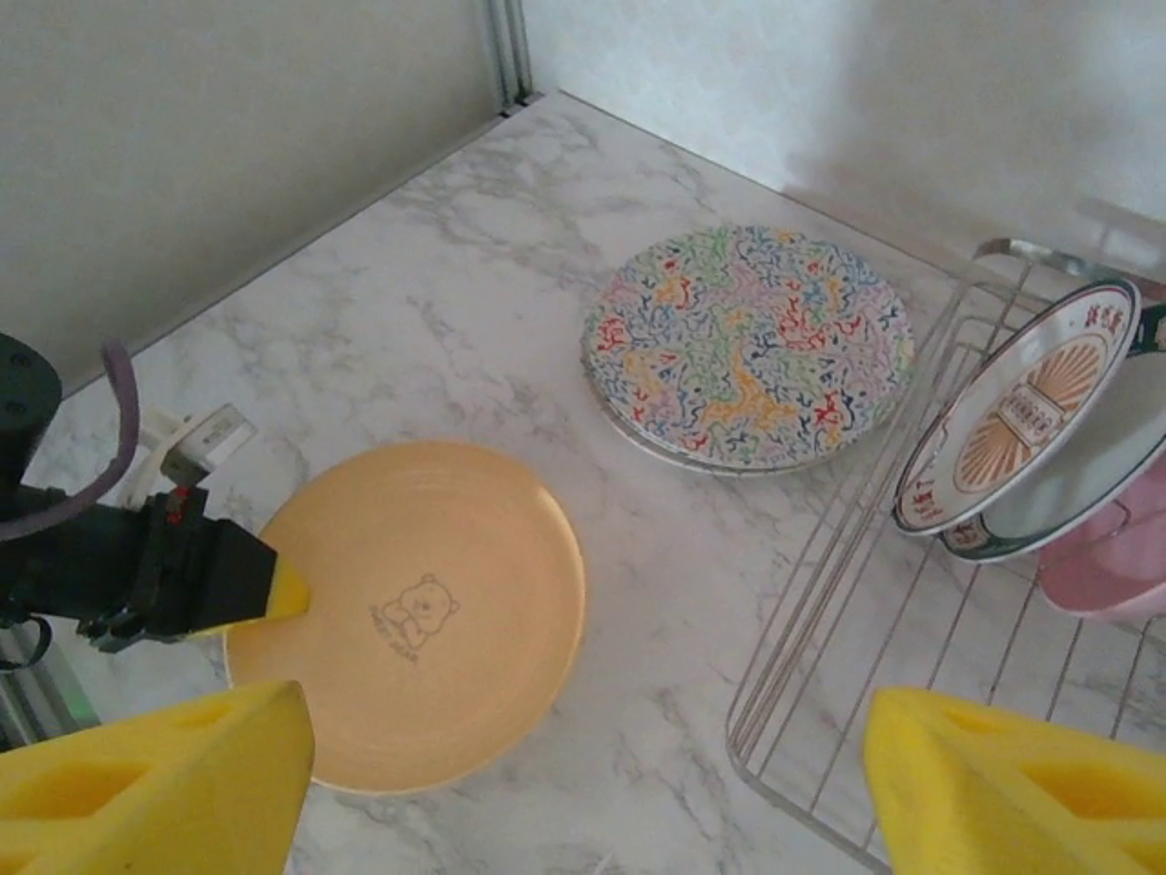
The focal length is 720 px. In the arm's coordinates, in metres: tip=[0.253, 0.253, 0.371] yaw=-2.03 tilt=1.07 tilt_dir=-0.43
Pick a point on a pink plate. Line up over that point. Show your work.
Pink plate: pixel (1112, 556)
Where the gripper would land: below the image
Gap right in the image ≈ 0.259 m
Gap up in the image ≈ 0.150 m
Image right, in the arm's axes = (cos(yaw), sin(yaw)) = (cos(-2.03), sin(-2.03)) = (-0.443, -0.896)
Image up, in the arm's axes = (-sin(yaw), cos(yaw)) = (0.896, -0.443)
Move = gap right × image right + gap up × image up = 0.259 × (-0.443, -0.896) + 0.150 × (0.896, -0.443) = (0.020, -0.299) m
Target = tip + move = (0.253, 0.253) + (0.020, -0.299) = (0.273, -0.046) m
Distance to move = √(0.020² + (-0.299)²) = 0.300 m
Already lined up (within 0.02 m)? 0.300 ≥ 0.02, so no
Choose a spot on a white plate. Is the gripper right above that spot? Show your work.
White plate: pixel (1021, 411)
Where the gripper would land: below the image
Gap right in the image ≈ 0.239 m
Gap up in the image ≈ 0.240 m
Image right, in the arm's axes = (cos(yaw), sin(yaw)) = (cos(-2.03), sin(-2.03)) = (-0.443, -0.896)
Image up, in the arm's axes = (-sin(yaw), cos(yaw)) = (0.896, -0.443)
Move = gap right × image right + gap up × image up = 0.239 × (-0.443, -0.896) + 0.240 × (0.896, -0.443) = (0.109, -0.320) m
Target = tip + move = (0.253, 0.253) + (0.109, -0.320) = (0.362, -0.067) m
Distance to move = √(0.109² + (-0.320)²) = 0.338 m
Lined up (within 0.02 m)? 0.338 ≥ 0.02, so no
